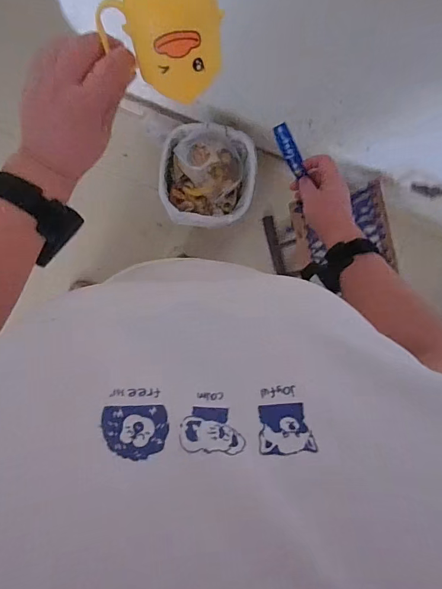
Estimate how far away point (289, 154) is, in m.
0.54
